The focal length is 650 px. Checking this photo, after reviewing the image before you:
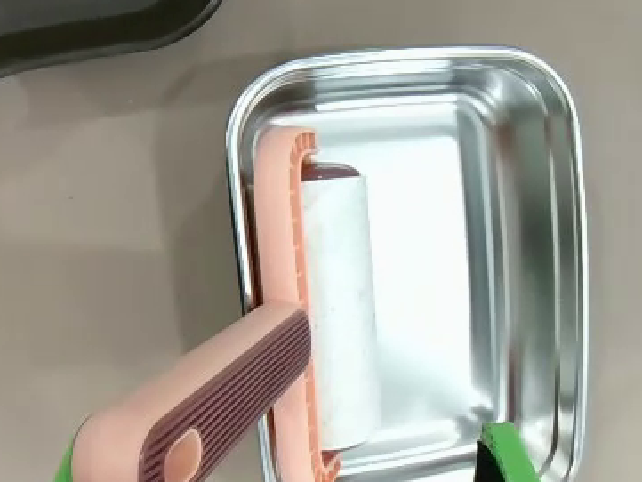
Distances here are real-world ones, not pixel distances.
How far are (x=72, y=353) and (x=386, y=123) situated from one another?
0.164 metres

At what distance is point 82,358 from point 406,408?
144mm

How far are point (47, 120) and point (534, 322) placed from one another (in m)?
0.221

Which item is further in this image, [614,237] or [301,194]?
[614,237]

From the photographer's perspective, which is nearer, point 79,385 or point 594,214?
point 79,385

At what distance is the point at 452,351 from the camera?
284 millimetres

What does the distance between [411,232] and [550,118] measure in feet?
0.255

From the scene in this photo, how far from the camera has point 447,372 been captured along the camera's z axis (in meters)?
0.284

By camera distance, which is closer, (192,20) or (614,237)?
(192,20)

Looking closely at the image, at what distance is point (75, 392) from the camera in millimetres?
259

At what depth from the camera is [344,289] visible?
0.739 ft

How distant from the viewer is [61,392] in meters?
0.258

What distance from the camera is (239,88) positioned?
0.257m

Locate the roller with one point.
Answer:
(322,312)

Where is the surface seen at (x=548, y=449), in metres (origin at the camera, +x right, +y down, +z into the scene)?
(0.098, 0.088, 0.255)

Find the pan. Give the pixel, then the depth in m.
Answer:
[545, 276], 0.253 m

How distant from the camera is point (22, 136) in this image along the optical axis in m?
0.245

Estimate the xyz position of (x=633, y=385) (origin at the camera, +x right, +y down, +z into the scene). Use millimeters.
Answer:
(164, 73, 305)

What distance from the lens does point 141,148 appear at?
254mm
